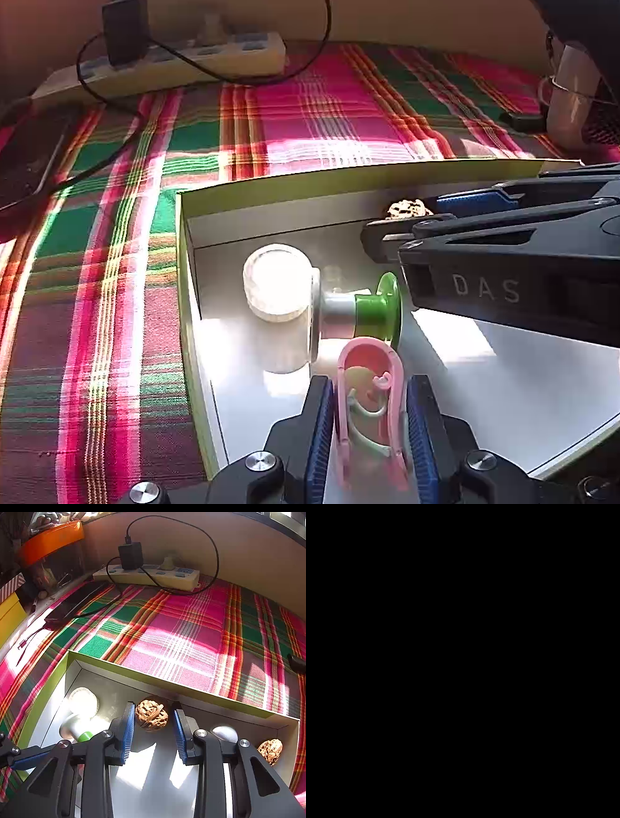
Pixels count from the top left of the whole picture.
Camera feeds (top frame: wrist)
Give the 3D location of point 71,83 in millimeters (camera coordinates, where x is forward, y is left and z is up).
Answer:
(289, 230, 161)

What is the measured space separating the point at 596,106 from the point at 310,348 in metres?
0.31

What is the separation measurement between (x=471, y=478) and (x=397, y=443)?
0.156 feet

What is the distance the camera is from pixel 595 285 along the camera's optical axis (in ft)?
0.18

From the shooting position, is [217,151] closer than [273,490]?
No

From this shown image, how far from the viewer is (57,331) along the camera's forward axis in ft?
0.49

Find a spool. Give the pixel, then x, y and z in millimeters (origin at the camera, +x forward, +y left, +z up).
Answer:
(362, 306), at (129, -18, -19)

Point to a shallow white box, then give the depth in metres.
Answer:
(494, 397), 0.133 metres

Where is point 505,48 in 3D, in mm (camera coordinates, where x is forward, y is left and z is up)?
(453, -267, 305)

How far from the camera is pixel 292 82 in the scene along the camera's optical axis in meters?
0.32

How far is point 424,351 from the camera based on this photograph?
148 millimetres

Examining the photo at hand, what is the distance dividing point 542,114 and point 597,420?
0.30 m

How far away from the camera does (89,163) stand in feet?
0.77

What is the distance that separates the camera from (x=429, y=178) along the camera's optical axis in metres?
0.19

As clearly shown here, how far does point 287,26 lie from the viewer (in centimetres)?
41.0

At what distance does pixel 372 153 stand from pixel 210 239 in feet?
0.41

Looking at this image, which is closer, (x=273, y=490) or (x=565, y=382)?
(x=273, y=490)

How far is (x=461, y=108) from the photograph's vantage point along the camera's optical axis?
1.043 ft

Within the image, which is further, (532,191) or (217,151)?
(217,151)

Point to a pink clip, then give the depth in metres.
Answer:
[371,410], 0.115 metres

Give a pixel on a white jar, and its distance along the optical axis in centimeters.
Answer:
(277, 297), 14.7 centimeters
